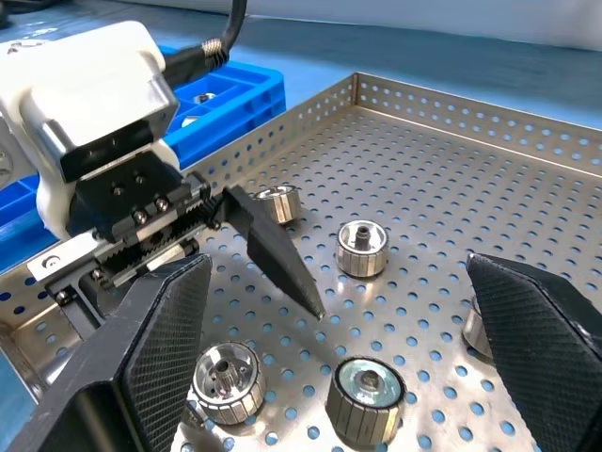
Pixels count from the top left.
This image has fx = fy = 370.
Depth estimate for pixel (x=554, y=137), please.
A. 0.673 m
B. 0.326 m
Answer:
B. 0.326 m
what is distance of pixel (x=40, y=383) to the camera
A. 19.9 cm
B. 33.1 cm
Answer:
A. 19.9 cm
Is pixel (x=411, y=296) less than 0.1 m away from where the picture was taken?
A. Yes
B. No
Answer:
B. No
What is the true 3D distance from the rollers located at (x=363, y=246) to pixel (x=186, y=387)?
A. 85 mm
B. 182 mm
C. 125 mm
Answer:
B. 182 mm
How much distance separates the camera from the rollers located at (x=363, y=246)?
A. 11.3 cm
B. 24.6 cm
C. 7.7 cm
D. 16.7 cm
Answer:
B. 24.6 cm
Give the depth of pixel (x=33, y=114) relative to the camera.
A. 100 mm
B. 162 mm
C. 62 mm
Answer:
A. 100 mm
